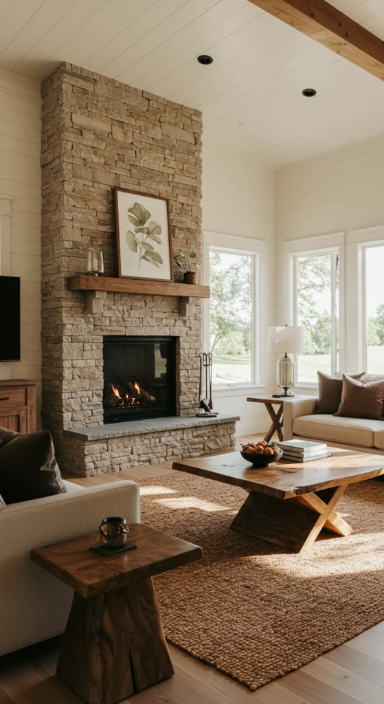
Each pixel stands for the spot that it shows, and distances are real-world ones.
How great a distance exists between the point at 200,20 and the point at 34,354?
9.82 ft

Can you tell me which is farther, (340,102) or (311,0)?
(340,102)

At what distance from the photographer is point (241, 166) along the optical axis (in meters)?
6.89

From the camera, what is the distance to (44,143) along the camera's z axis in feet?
16.6

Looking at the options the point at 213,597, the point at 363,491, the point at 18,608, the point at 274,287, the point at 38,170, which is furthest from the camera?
the point at 274,287

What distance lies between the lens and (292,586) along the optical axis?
8.52 ft

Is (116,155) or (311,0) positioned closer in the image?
(311,0)

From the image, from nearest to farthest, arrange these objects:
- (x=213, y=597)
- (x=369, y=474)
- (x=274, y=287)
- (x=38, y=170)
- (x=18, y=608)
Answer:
1. (x=18, y=608)
2. (x=213, y=597)
3. (x=369, y=474)
4. (x=38, y=170)
5. (x=274, y=287)

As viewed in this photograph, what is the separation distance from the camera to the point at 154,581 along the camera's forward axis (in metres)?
2.65

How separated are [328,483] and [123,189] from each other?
3.41 meters

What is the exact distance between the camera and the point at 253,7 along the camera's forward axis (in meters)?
3.88

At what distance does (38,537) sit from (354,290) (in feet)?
17.2

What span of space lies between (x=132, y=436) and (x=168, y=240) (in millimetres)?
1936

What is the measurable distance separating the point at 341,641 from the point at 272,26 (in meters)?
3.99

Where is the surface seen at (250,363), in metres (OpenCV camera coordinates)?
(0.74, 0.14, 7.16)

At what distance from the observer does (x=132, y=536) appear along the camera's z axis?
2.03 metres

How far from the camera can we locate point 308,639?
2131mm

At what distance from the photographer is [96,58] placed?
15.4 feet

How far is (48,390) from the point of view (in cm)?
502

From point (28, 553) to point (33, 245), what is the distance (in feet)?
12.0

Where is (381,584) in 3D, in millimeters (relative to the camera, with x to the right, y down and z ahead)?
(884, 1081, 2639)

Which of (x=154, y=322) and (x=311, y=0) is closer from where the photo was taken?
(x=311, y=0)

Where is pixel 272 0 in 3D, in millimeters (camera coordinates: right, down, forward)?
(477, -2084, 3357)
